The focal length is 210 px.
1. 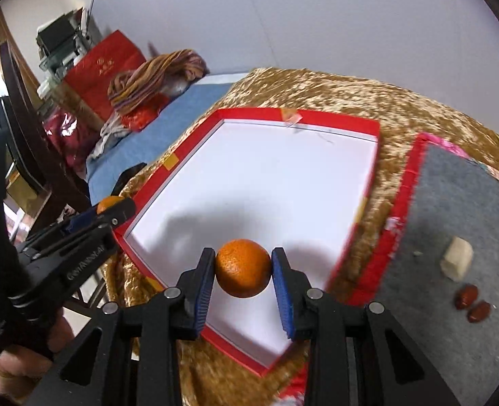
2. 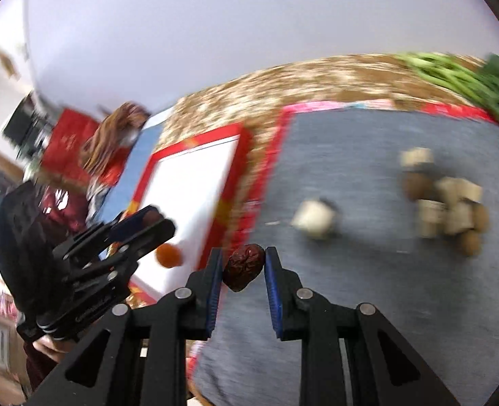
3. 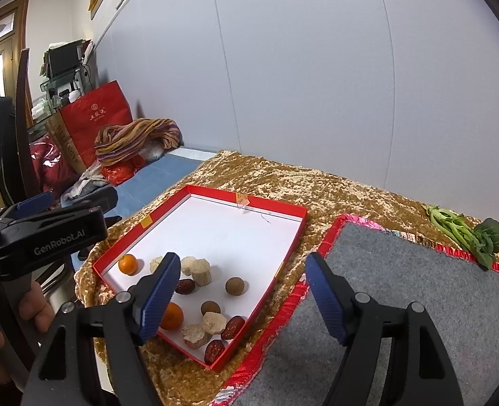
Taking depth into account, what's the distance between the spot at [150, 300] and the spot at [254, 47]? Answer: about 494 mm
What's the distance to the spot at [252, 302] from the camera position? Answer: about 228 mm
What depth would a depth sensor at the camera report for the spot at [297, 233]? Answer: about 281 mm
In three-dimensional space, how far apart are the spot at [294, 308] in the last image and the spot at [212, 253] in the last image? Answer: about 148 mm
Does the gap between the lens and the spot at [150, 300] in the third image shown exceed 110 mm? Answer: no
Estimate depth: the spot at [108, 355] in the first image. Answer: about 40 mm
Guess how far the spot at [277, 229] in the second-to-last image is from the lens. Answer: about 197 mm
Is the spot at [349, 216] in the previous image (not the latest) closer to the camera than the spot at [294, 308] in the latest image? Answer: yes
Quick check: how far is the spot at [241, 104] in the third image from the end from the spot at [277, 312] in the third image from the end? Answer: about 349 mm
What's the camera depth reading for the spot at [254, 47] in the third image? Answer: about 376 mm
